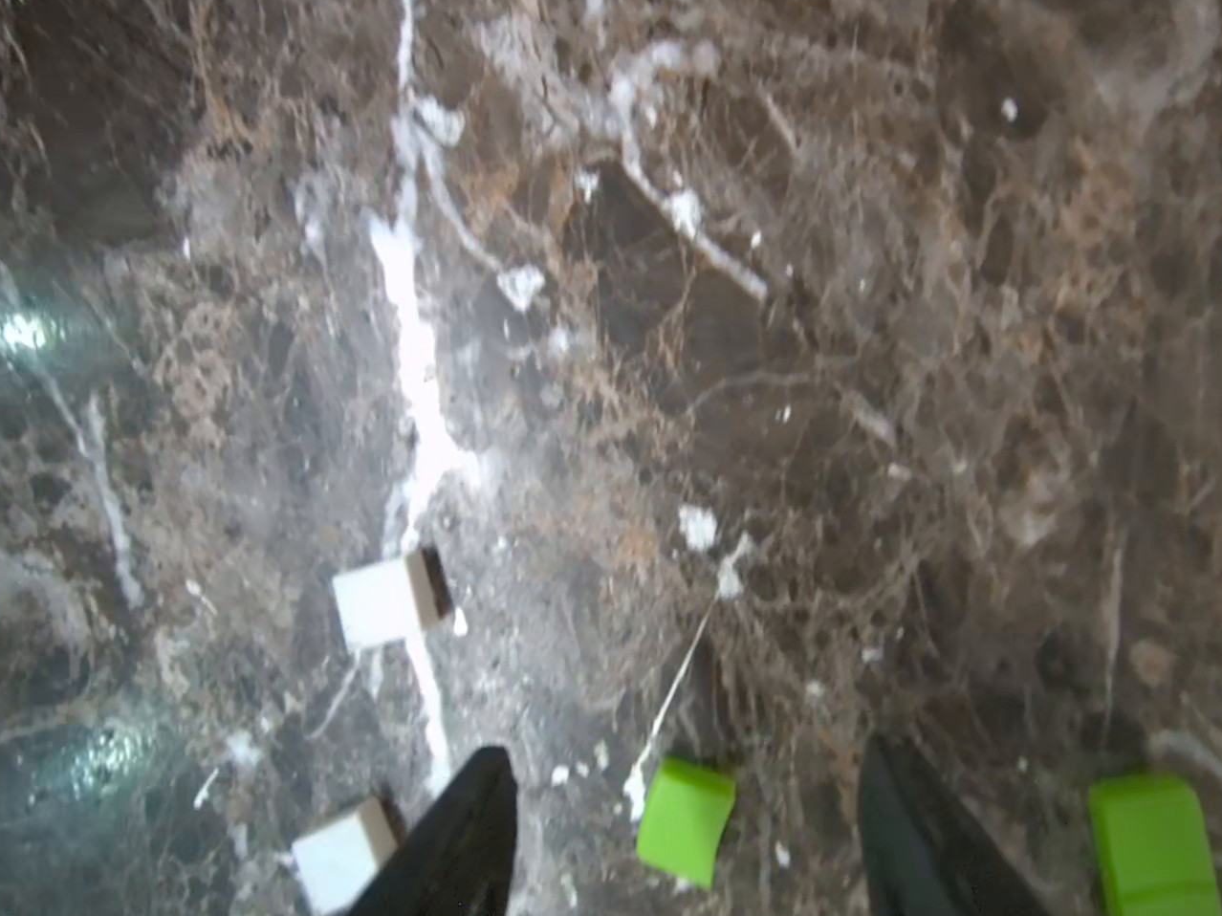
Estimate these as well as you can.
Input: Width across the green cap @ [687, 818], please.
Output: 0.7 inches.
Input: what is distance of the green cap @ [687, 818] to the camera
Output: 5.3 inches.
